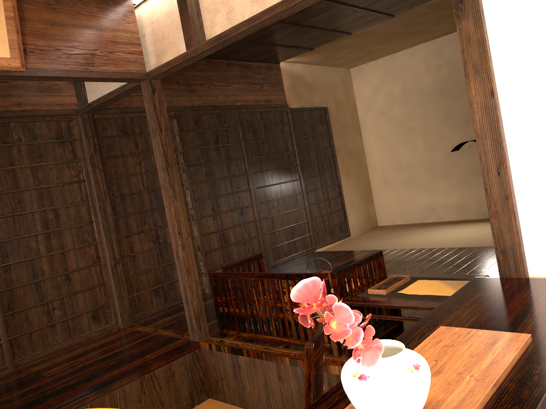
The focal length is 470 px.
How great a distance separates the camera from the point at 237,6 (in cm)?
292

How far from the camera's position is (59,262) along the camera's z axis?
4.09m

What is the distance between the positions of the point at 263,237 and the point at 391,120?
3.06 m

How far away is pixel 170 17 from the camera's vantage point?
133 inches

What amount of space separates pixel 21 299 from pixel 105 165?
4.52ft

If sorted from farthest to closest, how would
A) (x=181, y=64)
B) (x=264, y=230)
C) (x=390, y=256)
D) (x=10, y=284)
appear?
(x=264, y=230)
(x=390, y=256)
(x=10, y=284)
(x=181, y=64)

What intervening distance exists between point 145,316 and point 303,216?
2611 millimetres

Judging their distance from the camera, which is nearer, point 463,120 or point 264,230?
point 264,230

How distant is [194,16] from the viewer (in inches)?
122

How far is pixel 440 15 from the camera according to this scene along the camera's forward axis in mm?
5626

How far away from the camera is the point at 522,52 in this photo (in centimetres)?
184

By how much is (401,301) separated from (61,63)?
100 inches

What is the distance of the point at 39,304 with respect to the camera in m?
3.92

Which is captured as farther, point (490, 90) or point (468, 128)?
point (468, 128)

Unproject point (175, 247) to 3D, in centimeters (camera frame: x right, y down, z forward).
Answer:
(-74, 43, 358)

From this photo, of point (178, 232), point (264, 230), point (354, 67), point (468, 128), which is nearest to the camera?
point (178, 232)

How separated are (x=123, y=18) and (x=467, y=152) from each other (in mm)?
5088

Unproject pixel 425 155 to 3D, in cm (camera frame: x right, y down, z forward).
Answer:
(230, -54, 711)

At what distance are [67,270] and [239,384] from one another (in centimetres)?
188

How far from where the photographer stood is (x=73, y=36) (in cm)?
313

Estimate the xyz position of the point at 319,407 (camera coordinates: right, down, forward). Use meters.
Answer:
(0.12, 0.55, 1.19)

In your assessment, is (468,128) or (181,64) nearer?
(181,64)

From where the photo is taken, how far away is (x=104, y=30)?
329 cm
